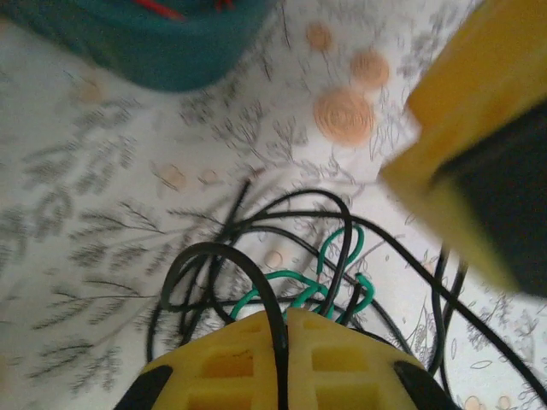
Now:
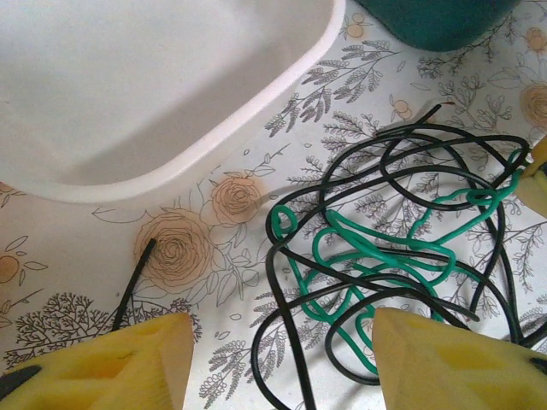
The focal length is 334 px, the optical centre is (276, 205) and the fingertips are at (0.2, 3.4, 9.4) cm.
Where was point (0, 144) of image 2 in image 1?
out of view
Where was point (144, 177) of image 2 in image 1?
out of view
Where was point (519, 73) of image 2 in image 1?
[306, 83]
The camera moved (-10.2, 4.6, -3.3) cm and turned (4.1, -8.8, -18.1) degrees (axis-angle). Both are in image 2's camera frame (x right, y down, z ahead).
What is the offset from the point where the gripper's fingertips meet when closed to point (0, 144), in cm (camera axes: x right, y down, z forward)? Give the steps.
Same point in image 1: out of view, so can't triangulate
Depth by eye ≈ 15.5 cm
Right of the camera ≈ -13.0 cm
Down from the camera ≈ -2.9 cm
Offset = (right, down, depth) - fingertips = (-13.0, -2.9, 15.5) - (0.2, 3.4, 9.4) = (-13.2, -6.3, 6.1) cm
If I closed now, would that point be between the fingertips? no
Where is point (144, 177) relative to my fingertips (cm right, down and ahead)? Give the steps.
Same point in image 1: out of view, so can't triangulate
Depth by eye ≈ 11.0 cm
Right of the camera = (x - centre x) · depth / focal length = (144 - 276) · 11.0 / 334 = -4.3 cm
Down from the camera = (y - centre y) · depth / focal length = (177 - 205) · 11.0 / 334 = -0.9 cm
Offset = (right, down, depth) - fingertips = (-4.3, -0.9, 11.0) - (0.2, 3.4, 9.4) = (-4.5, -4.3, 1.6) cm
If I closed now, would that point be between the fingertips? no
